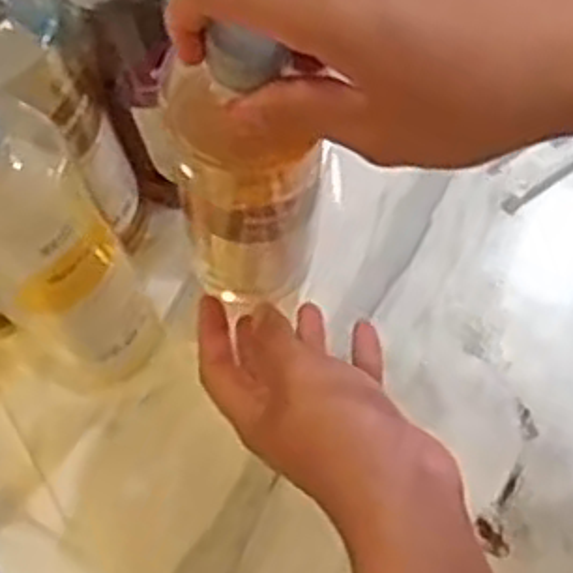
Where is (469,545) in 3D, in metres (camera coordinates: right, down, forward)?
(0.076, 0.107, 0.446)

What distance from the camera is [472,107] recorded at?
344mm

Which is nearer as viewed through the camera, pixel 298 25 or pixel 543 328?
pixel 298 25

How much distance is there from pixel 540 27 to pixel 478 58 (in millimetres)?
22

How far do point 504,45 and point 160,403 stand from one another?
1.190ft

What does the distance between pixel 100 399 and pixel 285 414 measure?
21.0cm

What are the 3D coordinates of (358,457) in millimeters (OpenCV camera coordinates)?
(30, 70, 446)

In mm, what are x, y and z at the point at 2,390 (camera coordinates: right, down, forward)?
(-166, 61, 651)

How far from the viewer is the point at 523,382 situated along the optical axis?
2.095 feet

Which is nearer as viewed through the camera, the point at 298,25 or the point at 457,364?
the point at 298,25

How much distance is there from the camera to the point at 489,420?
63.4cm

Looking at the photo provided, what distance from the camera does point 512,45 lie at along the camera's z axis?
0.337 metres

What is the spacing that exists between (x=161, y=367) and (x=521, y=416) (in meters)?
0.213

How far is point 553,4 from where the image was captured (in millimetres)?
338

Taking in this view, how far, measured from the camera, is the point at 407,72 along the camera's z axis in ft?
1.122

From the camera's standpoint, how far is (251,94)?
38.7 centimetres

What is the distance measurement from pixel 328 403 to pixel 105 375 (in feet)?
0.741

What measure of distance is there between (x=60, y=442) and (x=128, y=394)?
47mm

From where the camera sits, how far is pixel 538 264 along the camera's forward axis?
660 mm

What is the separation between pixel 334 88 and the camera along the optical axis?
0.369 m
